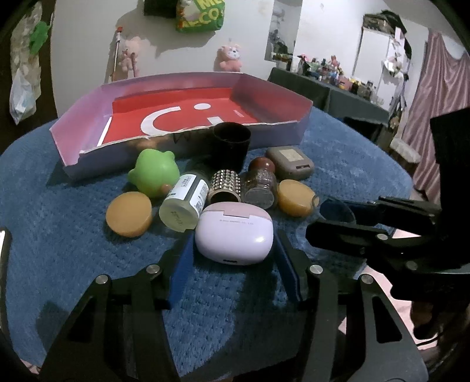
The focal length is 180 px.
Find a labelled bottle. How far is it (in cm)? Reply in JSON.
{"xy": [185, 201], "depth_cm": 10.7}
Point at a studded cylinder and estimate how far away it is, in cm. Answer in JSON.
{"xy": [225, 186], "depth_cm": 12.8}
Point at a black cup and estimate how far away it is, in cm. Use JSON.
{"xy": [230, 144], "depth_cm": 14.4}
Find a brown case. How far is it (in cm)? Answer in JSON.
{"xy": [290, 163], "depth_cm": 16.7}
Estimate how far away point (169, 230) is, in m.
0.120
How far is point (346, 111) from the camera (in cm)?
103.5
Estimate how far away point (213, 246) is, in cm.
9.9
